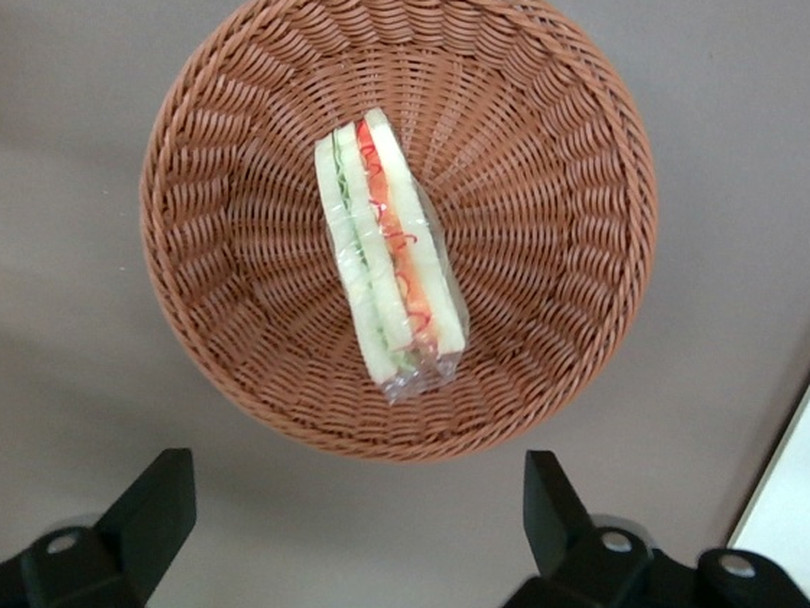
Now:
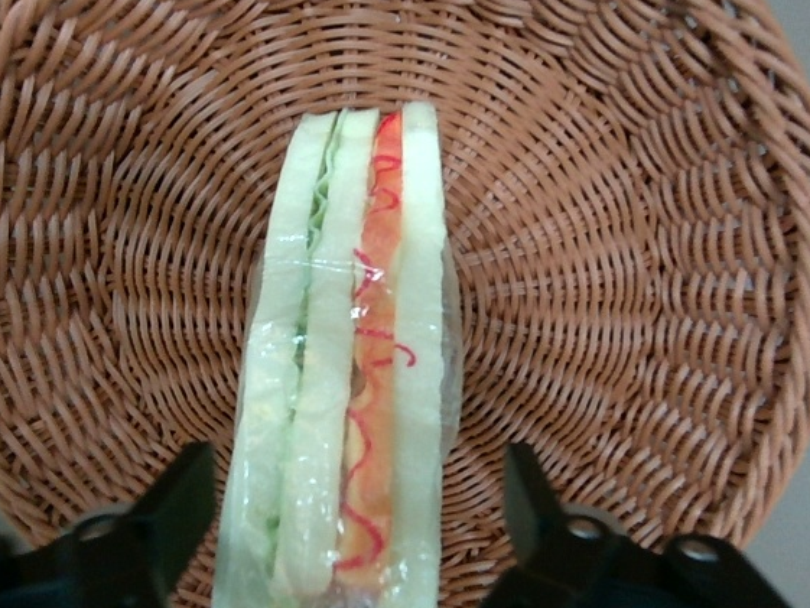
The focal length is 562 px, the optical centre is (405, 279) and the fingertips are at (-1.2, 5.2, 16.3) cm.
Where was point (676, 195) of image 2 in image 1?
[569, 147]
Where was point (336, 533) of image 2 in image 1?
[408, 323]
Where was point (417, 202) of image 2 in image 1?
[390, 164]
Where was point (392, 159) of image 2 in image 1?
[370, 147]
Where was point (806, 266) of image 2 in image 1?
[631, 186]
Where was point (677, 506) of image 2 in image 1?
[582, 331]
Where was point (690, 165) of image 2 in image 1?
[573, 129]
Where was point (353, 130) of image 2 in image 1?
[344, 140]
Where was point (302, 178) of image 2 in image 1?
[328, 176]
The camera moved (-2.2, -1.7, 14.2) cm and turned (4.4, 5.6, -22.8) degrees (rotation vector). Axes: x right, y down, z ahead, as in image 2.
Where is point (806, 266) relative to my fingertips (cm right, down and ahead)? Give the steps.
Same point in image 1: (631, 186)
Lens distortion: small
Corrected for the turn = (631, 186) rotated by (-4.4, -5.6, 22.8) degrees = (579, 312)
Parallax in x = 579 - 806 = -227 px
Pixels from centre = 579 - 405 = 174 px
Depth = (focal length · move right - pixels from centre · move ahead) / parallax = (562 · (-2.2) - 174 · 14.2) / (-227) = (-1236.4 - 2470.8) / (-227) = -3707.2 / (-227) = 16.3 cm
Right of the camera ≈ 11.8 cm
Down from the camera ≈ -0.4 cm
Offset = (right, down, depth) - fingertips = (11.8, -0.4, 16.3) - (-1.2, 5.2, 16.3) = (13.0, -5.6, 0.0) cm
Would the fingertips close on that exact spot? no
